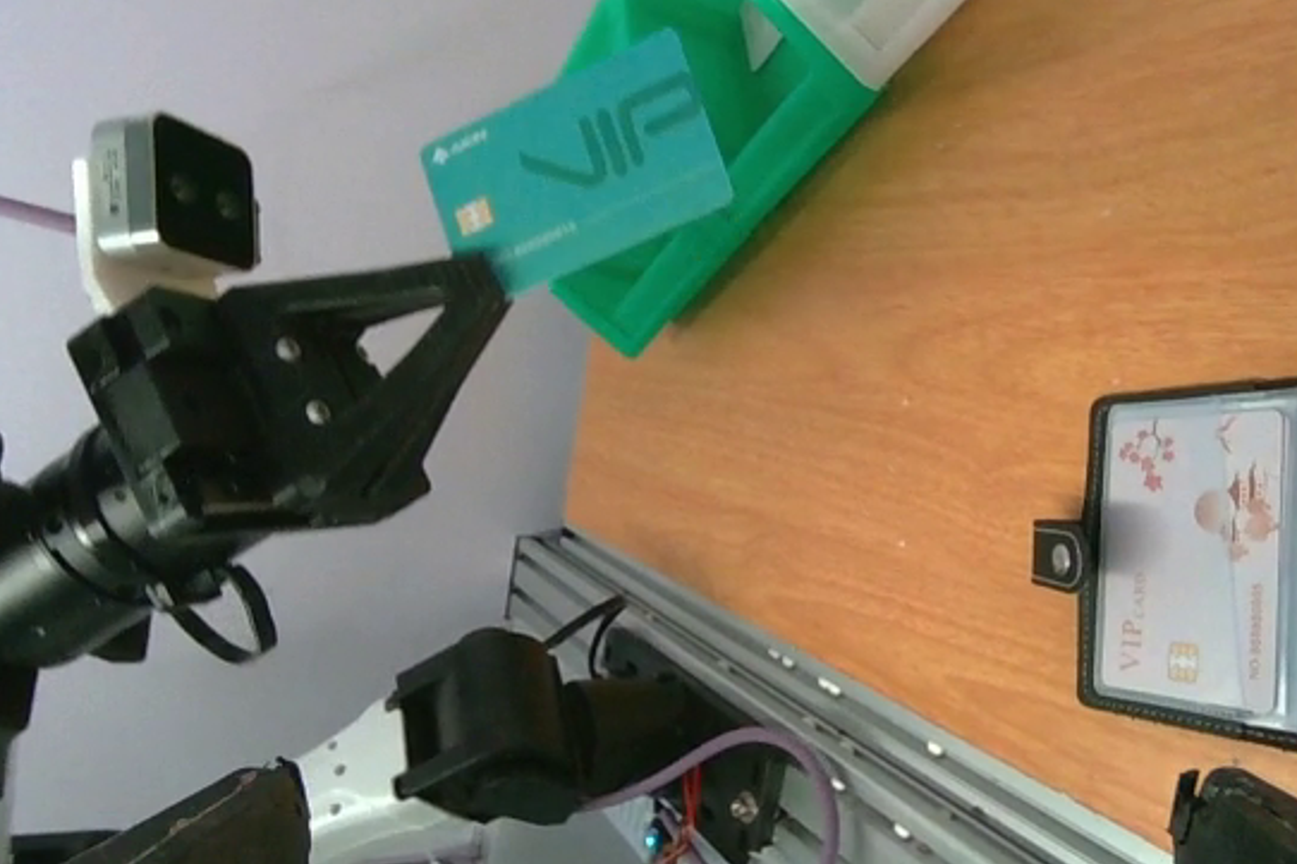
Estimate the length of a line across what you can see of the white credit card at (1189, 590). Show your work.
Real span ≈ 8.8 cm
Edge pixels: (1185, 702), (1198, 408)
Span in the image = √((1198 - 1185)² + (702 - 408)²) = 294 px
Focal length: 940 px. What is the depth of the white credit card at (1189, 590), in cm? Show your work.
Depth = focal length · real span / span in the image = 940 · 8.8 / 294 = 28.1 cm
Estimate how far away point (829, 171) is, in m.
0.47
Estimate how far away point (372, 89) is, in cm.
67.4
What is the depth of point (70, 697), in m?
0.66
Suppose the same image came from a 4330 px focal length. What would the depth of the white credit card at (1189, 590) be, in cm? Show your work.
Depth = focal length · real span / span in the image = 4330 · 8.8 / 294 = 129.6 cm
